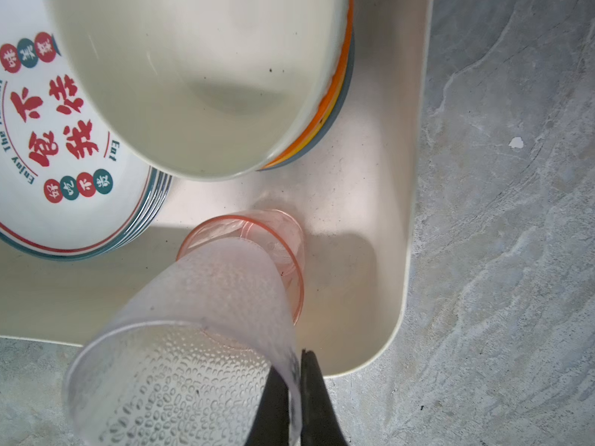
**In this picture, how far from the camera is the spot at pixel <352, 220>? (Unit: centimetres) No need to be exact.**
About 20 centimetres from the camera.

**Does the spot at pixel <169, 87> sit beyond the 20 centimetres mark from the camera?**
No.

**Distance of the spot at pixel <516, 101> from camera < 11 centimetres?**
No.

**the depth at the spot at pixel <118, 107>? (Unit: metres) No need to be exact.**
0.11 metres from the camera.

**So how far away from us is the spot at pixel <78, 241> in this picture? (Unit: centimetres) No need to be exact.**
Roughly 20 centimetres.

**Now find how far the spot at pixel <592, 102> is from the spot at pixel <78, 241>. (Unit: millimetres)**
Roughly 374 millimetres in a straight line.

